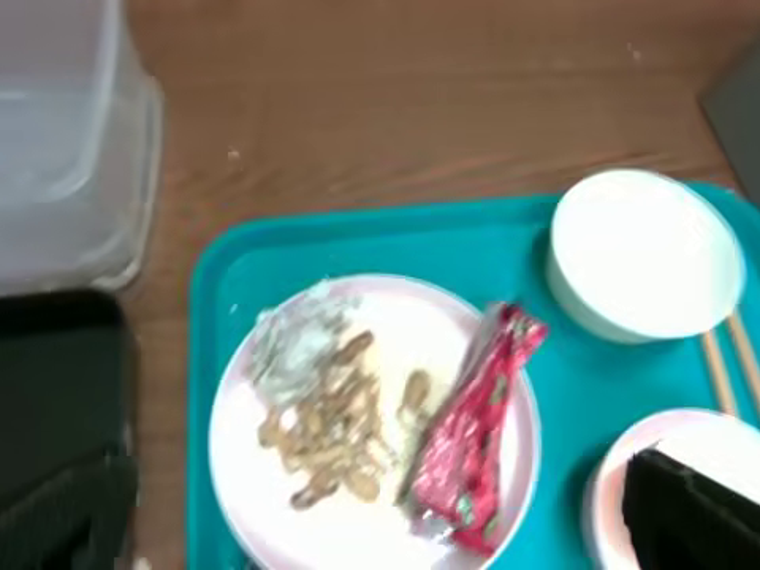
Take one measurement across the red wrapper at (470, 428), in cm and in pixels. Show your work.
Physical size ≈ 12.6 cm
Endpoints: (449, 524), (499, 303)
Size in pixels = √((499 - 449)² + (524 - 303)²) = 227 px
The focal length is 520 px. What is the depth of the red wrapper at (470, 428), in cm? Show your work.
Distance = focal length × physical size / size in pixels = 520 × 12.6 / 227 = 28.9 cm
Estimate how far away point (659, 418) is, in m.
0.274
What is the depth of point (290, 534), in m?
0.275
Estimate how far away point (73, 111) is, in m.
0.403
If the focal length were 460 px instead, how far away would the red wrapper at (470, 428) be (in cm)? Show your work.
Distance = focal length × physical size / size in pixels = 460 × 12.6 / 227 = 25.5 cm
